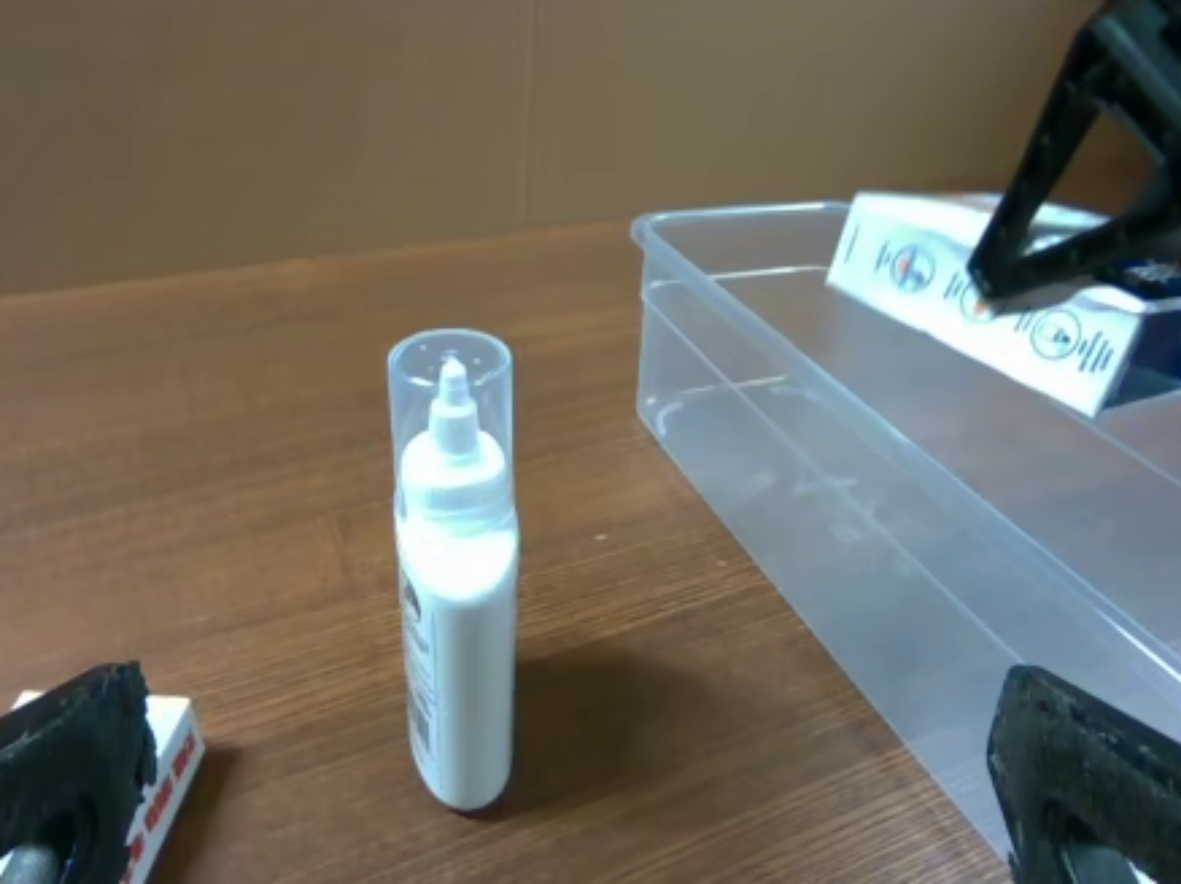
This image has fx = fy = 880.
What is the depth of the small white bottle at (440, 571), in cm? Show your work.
Real size ≈ 3.0 cm
Edges: (397, 573), (516, 569)
Size in the image = √((516 - 397)² + (573 - 569)²) = 119 px
Distance = focal length × real size / size in the image = 880 × 3.0 / 119 = 22.2 cm
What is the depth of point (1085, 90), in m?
0.236
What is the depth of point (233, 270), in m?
0.567
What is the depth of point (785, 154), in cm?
70.7
